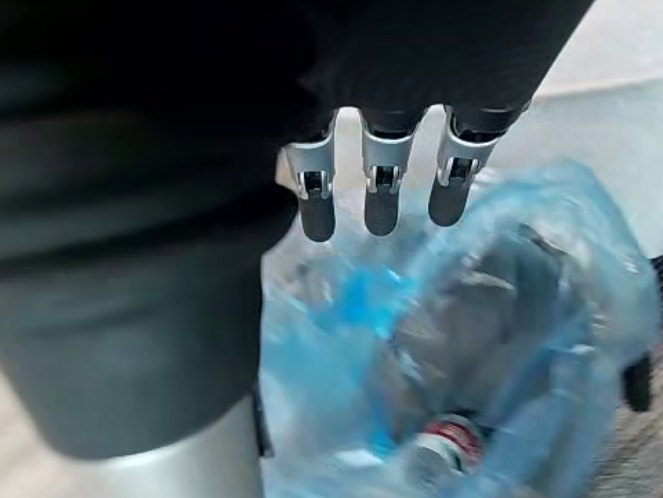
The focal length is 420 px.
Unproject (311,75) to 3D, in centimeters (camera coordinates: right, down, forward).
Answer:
(-0.3, -2.2, 5.4)

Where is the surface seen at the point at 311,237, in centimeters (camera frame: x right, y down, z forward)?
(-0.8, -0.5, 17.2)

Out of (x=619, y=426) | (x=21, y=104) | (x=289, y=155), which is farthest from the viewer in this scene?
(x=619, y=426)

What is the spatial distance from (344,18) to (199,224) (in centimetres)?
3.1

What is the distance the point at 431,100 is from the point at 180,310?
0.05 m

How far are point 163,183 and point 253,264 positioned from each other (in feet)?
0.06

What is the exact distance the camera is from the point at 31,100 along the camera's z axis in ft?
0.14

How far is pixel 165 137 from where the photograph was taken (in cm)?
4.9

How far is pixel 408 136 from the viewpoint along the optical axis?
13.4cm

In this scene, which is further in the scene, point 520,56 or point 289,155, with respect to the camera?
point 289,155

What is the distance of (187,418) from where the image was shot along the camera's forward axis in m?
0.06

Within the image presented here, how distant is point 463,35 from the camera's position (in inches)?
2.10

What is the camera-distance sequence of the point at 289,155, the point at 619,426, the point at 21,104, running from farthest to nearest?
the point at 619,426
the point at 289,155
the point at 21,104

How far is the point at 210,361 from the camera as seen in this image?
6.4 cm

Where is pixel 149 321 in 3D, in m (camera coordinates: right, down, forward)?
(-0.023, 0.009, 0.056)

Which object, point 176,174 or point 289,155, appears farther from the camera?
point 289,155

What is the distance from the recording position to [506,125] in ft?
0.33

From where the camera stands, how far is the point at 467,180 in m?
0.15

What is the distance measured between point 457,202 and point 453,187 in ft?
0.04

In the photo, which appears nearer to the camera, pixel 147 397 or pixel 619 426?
pixel 147 397

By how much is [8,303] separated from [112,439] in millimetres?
24

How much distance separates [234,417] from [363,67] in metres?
0.06

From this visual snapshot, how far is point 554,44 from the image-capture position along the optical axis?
0.06 metres
